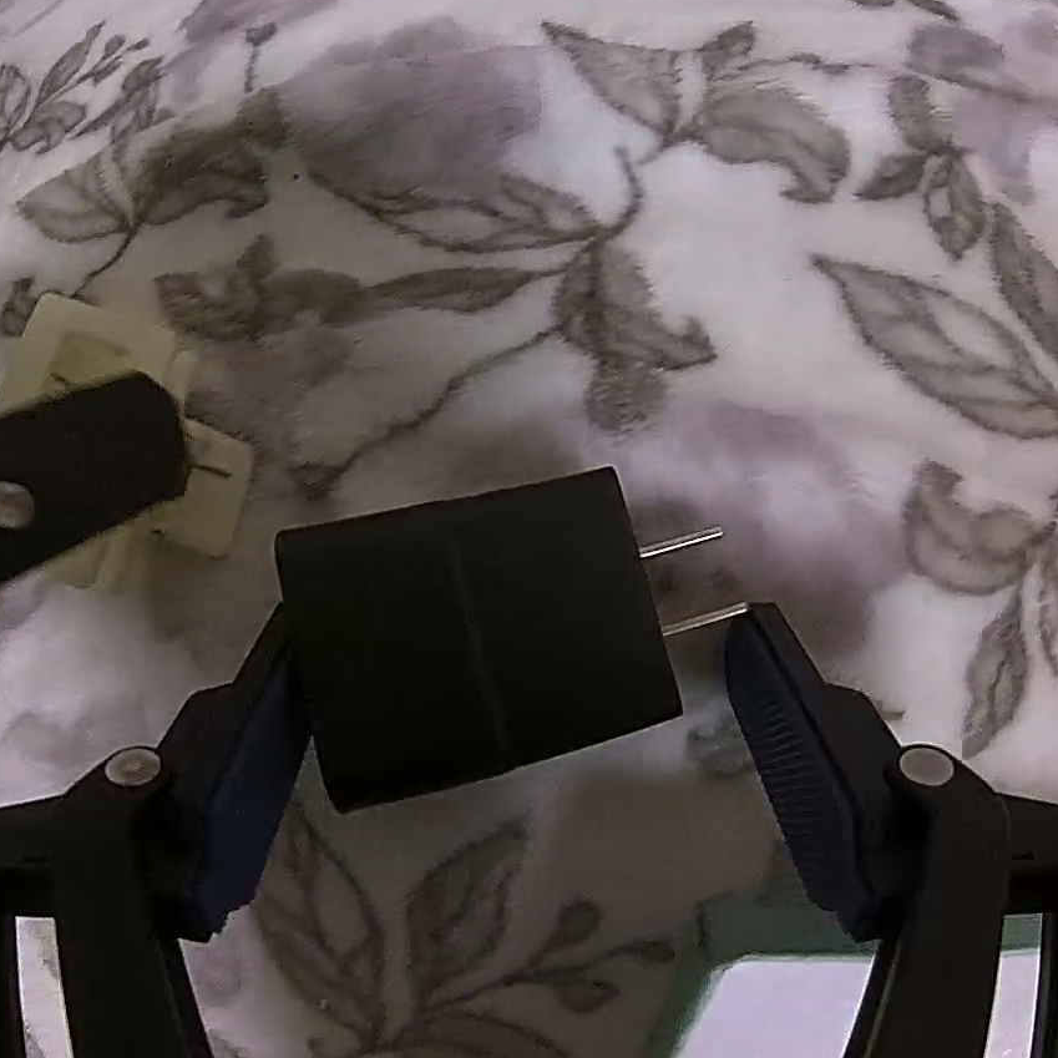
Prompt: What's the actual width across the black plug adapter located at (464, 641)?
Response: 5.1 centimetres

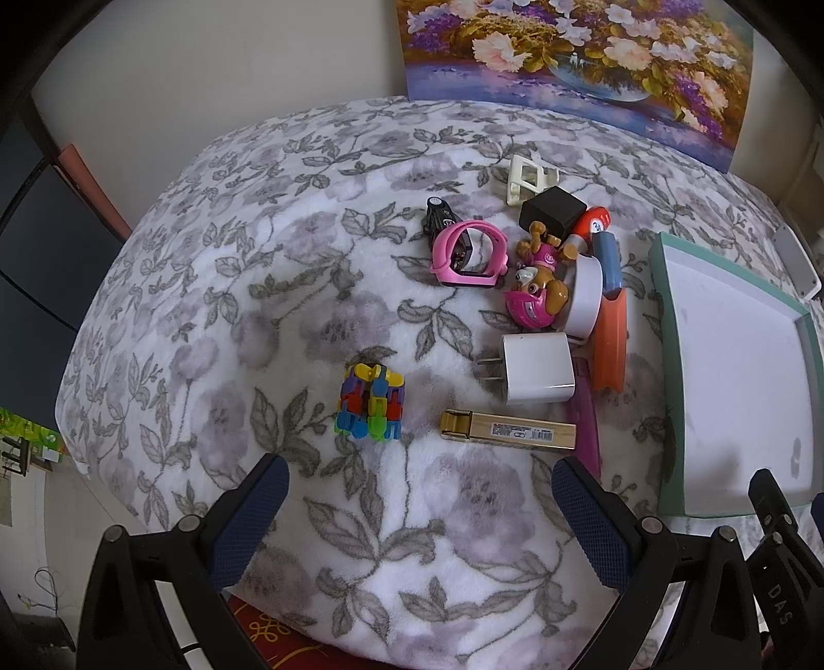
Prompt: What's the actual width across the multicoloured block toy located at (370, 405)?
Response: 3.6 centimetres

